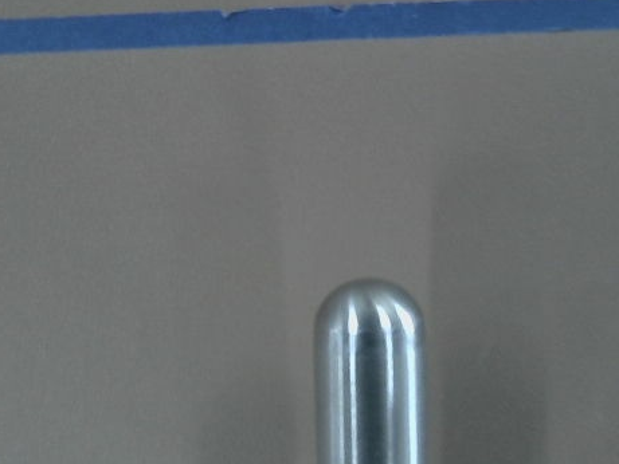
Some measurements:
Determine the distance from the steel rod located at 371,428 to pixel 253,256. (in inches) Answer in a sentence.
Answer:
The distance separating the steel rod located at 371,428 and pixel 253,256 is roughly 2.4 inches.
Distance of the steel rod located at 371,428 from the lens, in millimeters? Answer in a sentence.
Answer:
The distance between the lens and the steel rod located at 371,428 is 162 millimeters.
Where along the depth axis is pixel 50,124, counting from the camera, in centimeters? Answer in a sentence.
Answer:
Pixel 50,124 is at a depth of 18.4 centimeters.
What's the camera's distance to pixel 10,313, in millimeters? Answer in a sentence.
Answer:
Pixel 10,313 has a depth from the camera of 189 millimeters.
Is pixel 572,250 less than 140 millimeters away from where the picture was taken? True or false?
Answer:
false
